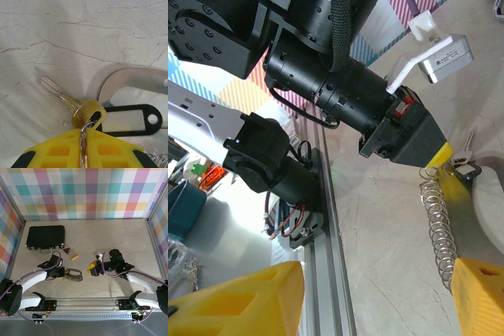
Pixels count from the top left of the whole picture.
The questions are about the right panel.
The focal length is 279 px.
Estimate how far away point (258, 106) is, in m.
0.685
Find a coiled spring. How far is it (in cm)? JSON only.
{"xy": [440, 220], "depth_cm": 28.8}
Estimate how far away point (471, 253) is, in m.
0.249
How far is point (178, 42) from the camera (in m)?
0.207
